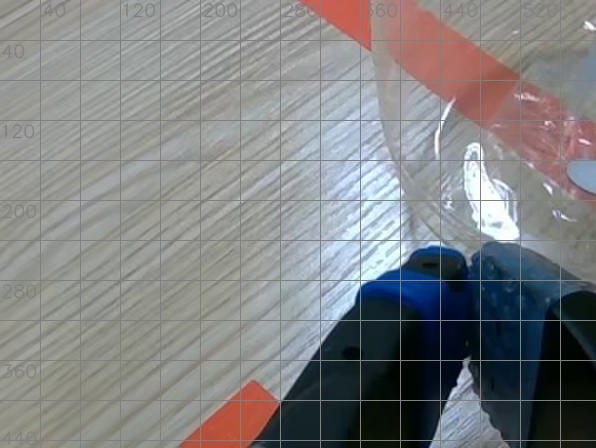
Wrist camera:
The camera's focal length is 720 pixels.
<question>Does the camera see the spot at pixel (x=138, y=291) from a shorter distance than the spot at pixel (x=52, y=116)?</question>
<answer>yep</answer>
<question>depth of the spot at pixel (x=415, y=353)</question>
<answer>about 100 millimeters</answer>
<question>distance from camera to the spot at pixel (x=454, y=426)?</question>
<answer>about 137 millimeters</answer>
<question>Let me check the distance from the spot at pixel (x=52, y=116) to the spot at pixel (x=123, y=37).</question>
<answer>about 34 millimeters</answer>
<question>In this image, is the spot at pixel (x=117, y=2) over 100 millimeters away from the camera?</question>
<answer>yep</answer>
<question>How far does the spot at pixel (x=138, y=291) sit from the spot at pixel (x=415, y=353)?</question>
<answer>about 92 millimeters</answer>
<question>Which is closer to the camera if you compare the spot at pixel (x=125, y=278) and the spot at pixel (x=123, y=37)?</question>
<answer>the spot at pixel (x=125, y=278)</answer>
